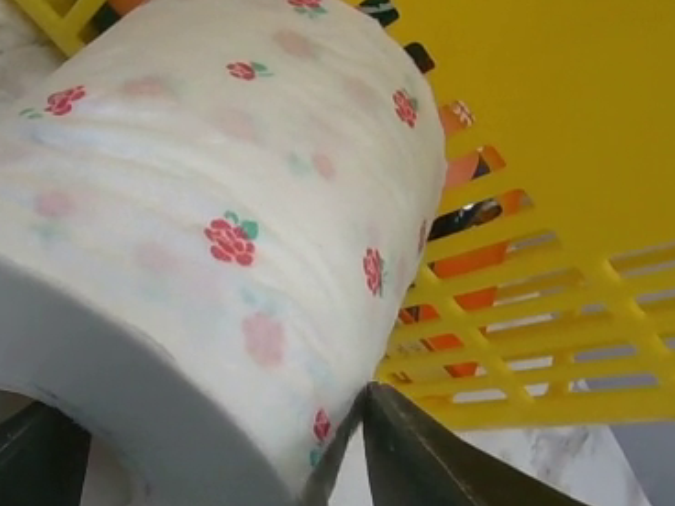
Estimate depth: pixel <387, 136>. I need it in m.
about 0.165 metres
distance camera pixel <248, 290>
I need it in m.
about 0.115 metres
Which sits closer to the camera, pixel <318, 316> or pixel <556, 499>, in this frame?
pixel <556, 499>
Which of pixel <497, 481> and pixel <542, 261> is the camera farther from?
pixel <542, 261>
How long would a straight line from pixel <556, 499> to pixel <318, 316> be (m)?
about 0.050 metres
What's the depth of pixel <211, 455> in this frame (m)?
about 0.112 metres
Give an estimate of the distance between pixel <497, 481> and pixel <387, 136>. I need it in m.
about 0.091 metres
